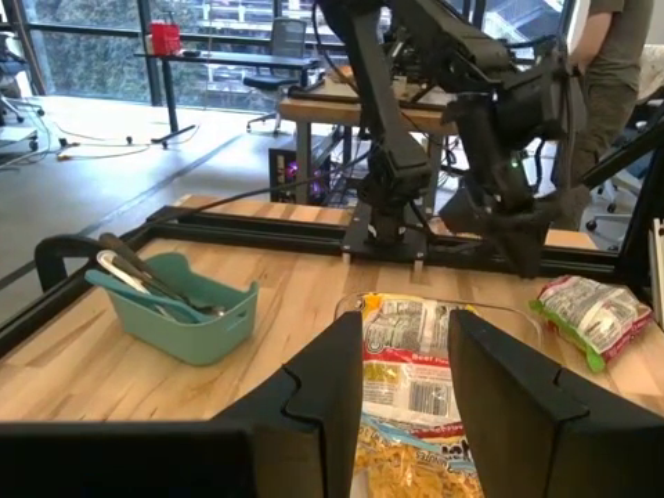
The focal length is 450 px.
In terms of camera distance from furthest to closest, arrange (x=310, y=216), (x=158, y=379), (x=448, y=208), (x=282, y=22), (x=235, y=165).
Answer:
1. (x=282, y=22)
2. (x=235, y=165)
3. (x=310, y=216)
4. (x=448, y=208)
5. (x=158, y=379)

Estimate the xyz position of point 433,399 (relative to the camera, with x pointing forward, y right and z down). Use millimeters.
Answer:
(322, 75, 110)

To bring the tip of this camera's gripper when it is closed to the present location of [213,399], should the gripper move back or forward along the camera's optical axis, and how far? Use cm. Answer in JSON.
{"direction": "forward", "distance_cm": 31.8}

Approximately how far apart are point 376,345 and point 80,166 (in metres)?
3.962

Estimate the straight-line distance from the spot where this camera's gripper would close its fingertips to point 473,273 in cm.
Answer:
56.5

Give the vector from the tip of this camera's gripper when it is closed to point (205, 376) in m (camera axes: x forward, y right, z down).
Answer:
(0.343, -0.143, 0.106)

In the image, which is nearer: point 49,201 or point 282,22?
point 49,201

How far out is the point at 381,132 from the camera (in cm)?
60.9

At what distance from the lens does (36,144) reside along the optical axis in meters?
4.017

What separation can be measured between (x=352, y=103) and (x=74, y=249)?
1.457 metres

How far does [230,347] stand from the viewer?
0.473 m

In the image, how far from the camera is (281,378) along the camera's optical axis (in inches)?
2.79

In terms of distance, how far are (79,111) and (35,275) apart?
3.236m

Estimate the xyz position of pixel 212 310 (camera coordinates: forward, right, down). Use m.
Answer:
(0.524, -0.135, 0.070)

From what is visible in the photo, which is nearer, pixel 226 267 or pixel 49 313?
pixel 49 313

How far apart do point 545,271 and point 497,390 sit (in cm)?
62.5

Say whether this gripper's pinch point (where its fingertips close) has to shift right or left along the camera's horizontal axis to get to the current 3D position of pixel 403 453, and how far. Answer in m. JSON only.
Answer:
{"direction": "right", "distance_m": 0.030}

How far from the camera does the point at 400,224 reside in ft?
2.167

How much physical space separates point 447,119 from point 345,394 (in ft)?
1.584

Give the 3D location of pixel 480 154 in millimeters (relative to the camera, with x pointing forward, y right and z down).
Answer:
(478, 163, -104)

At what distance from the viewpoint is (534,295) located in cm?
58.9

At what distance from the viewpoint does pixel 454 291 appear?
0.598 metres

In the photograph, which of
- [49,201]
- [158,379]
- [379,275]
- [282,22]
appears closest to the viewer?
[158,379]

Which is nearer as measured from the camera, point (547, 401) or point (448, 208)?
point (547, 401)

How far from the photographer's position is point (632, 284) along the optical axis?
60.1 centimetres

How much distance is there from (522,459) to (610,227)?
3147mm

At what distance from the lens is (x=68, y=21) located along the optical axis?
182.41 inches
